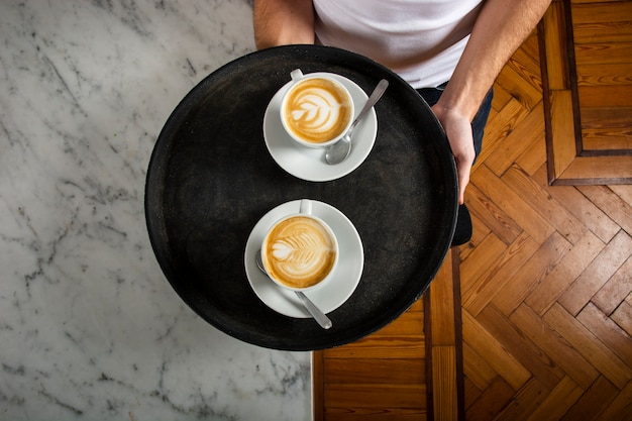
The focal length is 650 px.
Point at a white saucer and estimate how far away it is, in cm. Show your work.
Position in the image: (327, 291)
Edge pixels: (248, 279), (362, 248)
Apparent size = √((362 − 248)² + (279 − 248)²) = 118 px
True size ≈ 14.8 cm
Depth = focal length × true size / apparent size = 650 × 14.8 / 118 = 81.5 cm
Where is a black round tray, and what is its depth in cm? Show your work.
Position in the image: (248, 185)
Edge pixels: (145, 188), (454, 209)
Apparent size = √((454 − 145)² + (209 − 188)²) = 310 px
True size ≈ 41.0 cm
Depth = focal length × true size / apparent size = 650 × 41.0 / 310 = 86.0 cm
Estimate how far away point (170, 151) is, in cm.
87.3
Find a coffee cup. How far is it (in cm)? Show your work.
Position in the image: (300, 250)
Edge pixels: (296, 290), (305, 199)
Apparent size = √((305 − 296)² + (290 − 199)²) = 91 px
True size ≈ 11.1 cm
Depth = focal length × true size / apparent size = 650 × 11.1 / 91 = 79.3 cm
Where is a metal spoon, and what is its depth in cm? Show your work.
Position in the image: (345, 140)
Edge pixels: (329, 164), (386, 80)
Apparent size = √((386 − 329)² + (164 − 80)²) = 102 px
True size ≈ 13.0 cm
Depth = focal length × true size / apparent size = 650 × 13.0 / 102 = 82.8 cm
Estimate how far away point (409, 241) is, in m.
0.85
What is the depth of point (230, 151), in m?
0.87
